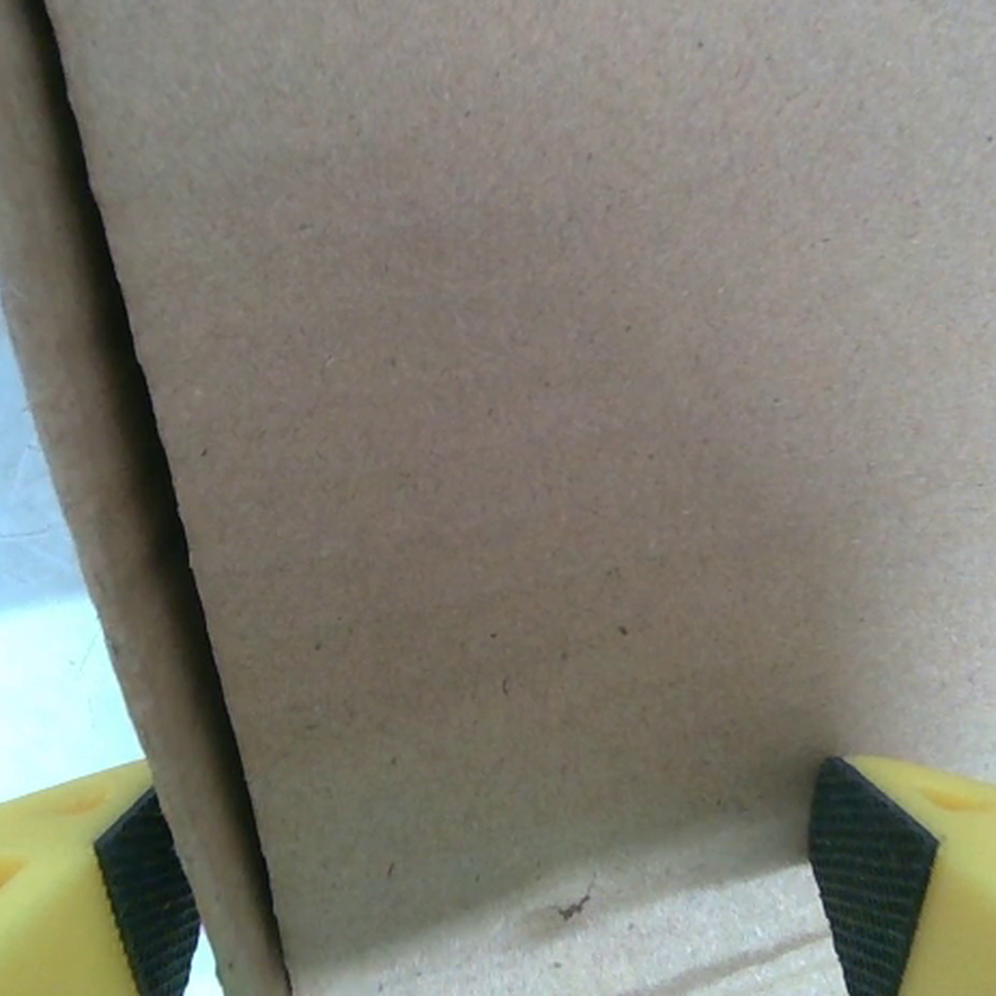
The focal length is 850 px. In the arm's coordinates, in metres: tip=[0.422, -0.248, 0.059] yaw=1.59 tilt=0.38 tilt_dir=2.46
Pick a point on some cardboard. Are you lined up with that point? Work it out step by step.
Cardboard: at (672, 366)
Going straight down, the gripper lands at: (511, 802)
Error right in the image ≈ 0.010 m
Error up in the image ≈ 0.048 m
Image right, in the arm's axes = (cos(yaw), sin(yaw)) = (cos(1.59), sin(1.59)) = (-0.019, 1.000)
Image up, in the arm's axes = (-sin(yaw), cos(yaw)) = (-1.000, -0.019)
Move = error right × image right + error up × image up = 0.010 × (-0.019, 1.000) + 0.048 × (-1.000, -0.019) = (-0.048, 0.009) m
New position = tip + move = (0.422, -0.248) + (-0.048, 0.009) = (0.374, -0.239) m
Distance to move = √((-0.048)² + 0.009²) = 0.049 m
Lined up (within 0.02 m)? 0.049 ≥ 0.02, so no
